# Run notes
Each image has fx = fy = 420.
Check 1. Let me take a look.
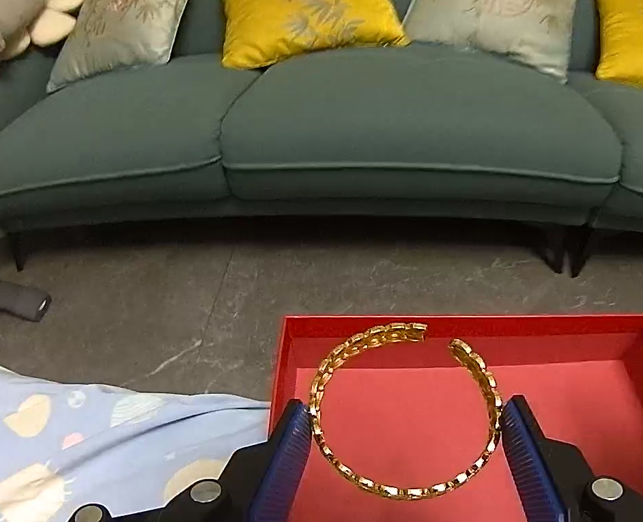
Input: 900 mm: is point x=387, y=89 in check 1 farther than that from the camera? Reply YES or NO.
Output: NO
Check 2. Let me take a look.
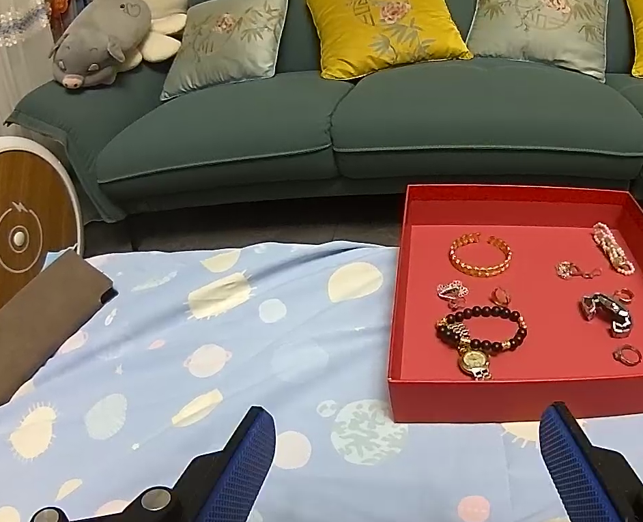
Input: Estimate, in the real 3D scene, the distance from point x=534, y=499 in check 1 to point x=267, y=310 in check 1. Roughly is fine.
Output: about 776 mm
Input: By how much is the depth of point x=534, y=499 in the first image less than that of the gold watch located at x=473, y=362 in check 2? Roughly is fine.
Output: 205 mm
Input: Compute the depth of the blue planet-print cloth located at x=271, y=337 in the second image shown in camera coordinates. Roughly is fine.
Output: about 344 mm
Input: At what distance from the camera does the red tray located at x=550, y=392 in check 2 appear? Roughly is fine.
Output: about 211 mm
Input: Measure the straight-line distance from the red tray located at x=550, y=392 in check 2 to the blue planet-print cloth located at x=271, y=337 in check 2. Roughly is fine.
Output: about 219 mm
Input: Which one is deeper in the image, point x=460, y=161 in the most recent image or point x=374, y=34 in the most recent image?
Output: point x=374, y=34 in the most recent image
